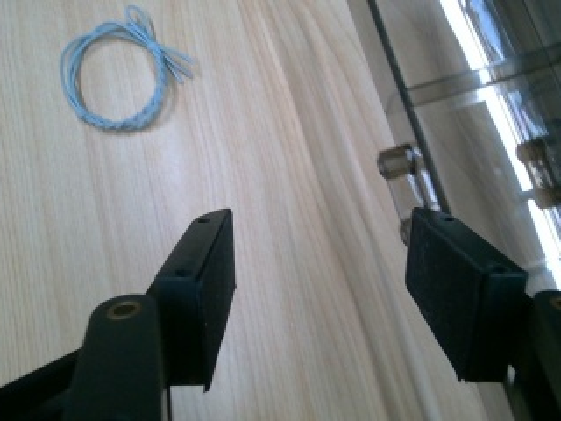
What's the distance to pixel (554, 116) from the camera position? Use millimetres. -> 176 millimetres
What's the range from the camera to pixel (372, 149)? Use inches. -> 7.1 inches
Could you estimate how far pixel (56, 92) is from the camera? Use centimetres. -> 19.6 centimetres
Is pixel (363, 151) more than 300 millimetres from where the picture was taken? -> no
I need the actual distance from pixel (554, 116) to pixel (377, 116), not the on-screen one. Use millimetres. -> 83 millimetres
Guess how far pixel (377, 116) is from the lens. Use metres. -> 0.182 metres
